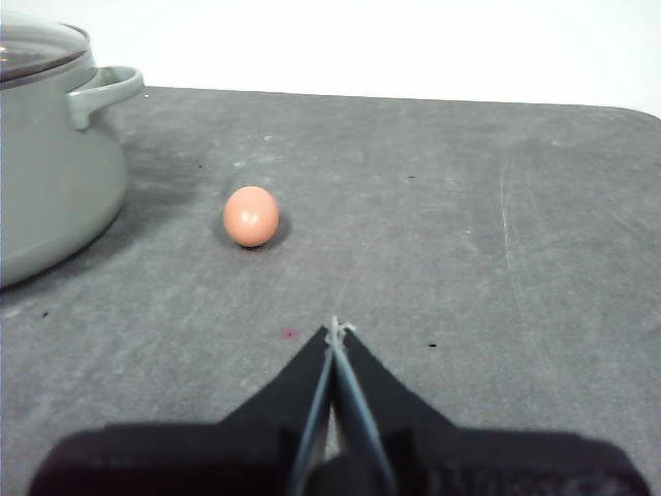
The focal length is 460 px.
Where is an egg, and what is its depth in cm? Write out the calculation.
Pixel: (250, 215)
Edges: (222, 217), (279, 217)
Apparent size = 279 - 222 = 57 px
True size ~ 4.3 cm
Depth = focal length * true size / apparent size = 460 * 4.3 / 57 = 34.7 cm
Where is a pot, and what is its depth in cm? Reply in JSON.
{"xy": [52, 176], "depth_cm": 29.5}
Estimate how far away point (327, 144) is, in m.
0.555
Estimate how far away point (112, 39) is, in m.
0.703
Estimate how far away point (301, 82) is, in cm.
72.1
